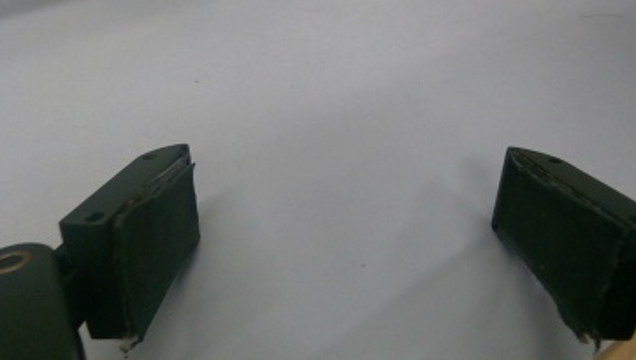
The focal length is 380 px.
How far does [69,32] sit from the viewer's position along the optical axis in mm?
149

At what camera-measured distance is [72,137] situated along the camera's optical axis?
0.121 meters

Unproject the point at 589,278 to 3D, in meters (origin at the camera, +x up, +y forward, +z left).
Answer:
(-0.016, 0.062, -0.045)

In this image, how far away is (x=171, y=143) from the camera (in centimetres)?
12.0

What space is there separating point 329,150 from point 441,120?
0.040m

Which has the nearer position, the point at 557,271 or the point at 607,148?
the point at 557,271

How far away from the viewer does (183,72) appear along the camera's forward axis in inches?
5.40

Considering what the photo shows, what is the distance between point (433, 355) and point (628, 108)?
0.113m

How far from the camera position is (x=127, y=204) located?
63mm

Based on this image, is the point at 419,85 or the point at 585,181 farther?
the point at 419,85

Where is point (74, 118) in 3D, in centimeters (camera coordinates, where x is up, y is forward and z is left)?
(2.0, 12.5, 8.0)

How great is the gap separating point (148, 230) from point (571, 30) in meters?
0.174

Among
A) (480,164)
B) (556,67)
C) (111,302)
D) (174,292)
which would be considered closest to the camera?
(111,302)

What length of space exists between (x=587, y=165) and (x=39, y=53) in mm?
194

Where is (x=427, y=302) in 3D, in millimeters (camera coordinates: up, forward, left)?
(-30, 93, -27)

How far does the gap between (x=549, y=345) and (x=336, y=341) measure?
0.050 meters

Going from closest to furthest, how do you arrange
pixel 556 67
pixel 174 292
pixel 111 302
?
pixel 111 302 → pixel 174 292 → pixel 556 67

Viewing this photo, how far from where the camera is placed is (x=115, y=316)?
61mm

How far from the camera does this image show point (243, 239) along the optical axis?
102 millimetres

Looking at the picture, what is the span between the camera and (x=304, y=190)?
0.363 feet

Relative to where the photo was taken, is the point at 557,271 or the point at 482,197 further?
the point at 482,197

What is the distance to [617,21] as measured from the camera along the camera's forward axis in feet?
0.515

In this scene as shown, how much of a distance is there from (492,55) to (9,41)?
0.186 metres
